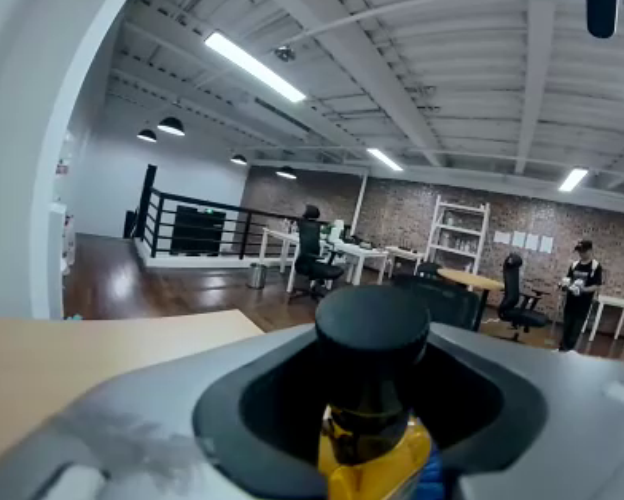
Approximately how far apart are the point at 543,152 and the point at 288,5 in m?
4.129

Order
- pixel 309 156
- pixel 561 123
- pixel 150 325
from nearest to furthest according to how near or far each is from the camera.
pixel 150 325
pixel 561 123
pixel 309 156

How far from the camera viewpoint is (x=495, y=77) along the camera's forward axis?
157.3 centimetres

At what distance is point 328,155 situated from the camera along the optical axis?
5.192 metres

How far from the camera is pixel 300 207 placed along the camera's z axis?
18.773ft

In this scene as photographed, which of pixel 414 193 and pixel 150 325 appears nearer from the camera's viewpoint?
pixel 150 325

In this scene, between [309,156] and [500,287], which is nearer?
[500,287]

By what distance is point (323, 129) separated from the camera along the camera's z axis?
4134 millimetres

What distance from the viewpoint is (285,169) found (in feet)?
16.926

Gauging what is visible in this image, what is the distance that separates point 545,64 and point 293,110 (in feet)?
11.491

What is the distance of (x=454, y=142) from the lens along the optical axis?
11.333ft

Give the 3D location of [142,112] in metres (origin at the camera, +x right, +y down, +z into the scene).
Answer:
(-4.151, -2.976, 4.663)

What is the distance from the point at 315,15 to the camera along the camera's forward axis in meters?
1.253

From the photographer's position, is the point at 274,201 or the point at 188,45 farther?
the point at 274,201

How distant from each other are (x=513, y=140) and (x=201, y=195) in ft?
20.231

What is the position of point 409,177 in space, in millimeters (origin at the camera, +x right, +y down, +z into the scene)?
(2128, -1556, 4786)

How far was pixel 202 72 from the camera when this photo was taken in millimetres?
3209

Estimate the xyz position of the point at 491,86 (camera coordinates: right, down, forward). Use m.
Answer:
(1.898, -1.717, 1.742)

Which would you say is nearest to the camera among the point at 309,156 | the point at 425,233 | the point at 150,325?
the point at 150,325

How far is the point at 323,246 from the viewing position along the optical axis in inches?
147.87

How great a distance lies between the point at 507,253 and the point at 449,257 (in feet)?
3.658

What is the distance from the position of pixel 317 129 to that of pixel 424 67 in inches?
99.22

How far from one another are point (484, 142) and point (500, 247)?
2.032 meters
